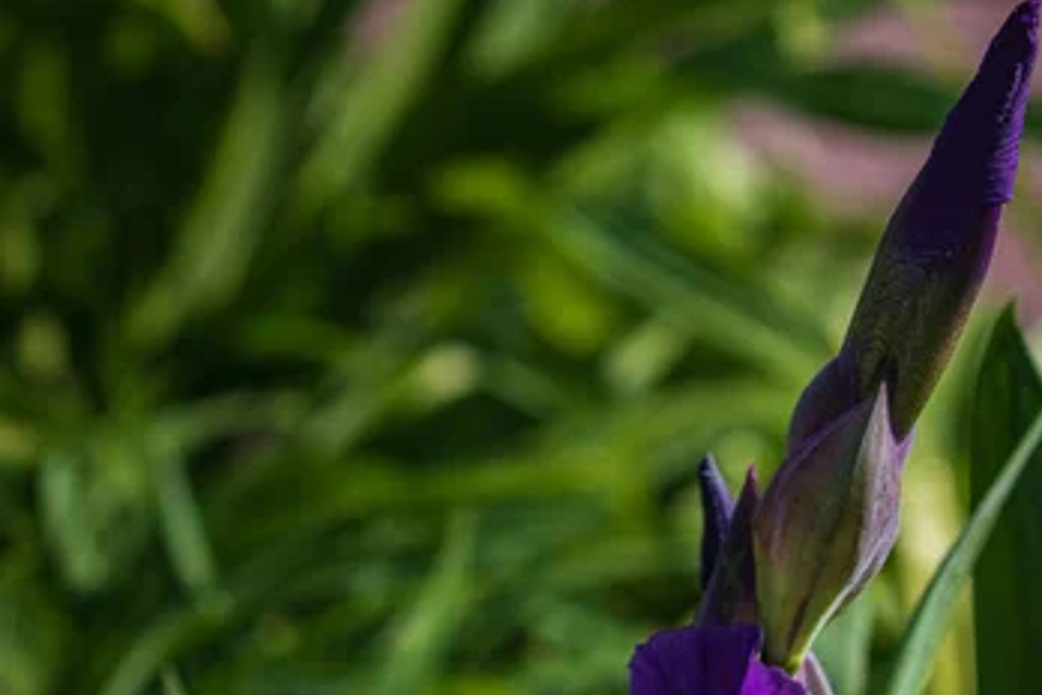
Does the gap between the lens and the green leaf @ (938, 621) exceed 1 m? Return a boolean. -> False
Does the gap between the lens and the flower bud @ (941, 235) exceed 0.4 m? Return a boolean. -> True
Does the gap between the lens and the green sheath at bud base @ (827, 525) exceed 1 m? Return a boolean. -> False
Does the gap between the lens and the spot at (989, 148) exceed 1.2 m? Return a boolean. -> False
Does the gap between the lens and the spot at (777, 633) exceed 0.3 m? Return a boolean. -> True
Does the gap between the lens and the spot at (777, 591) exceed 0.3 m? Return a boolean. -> True
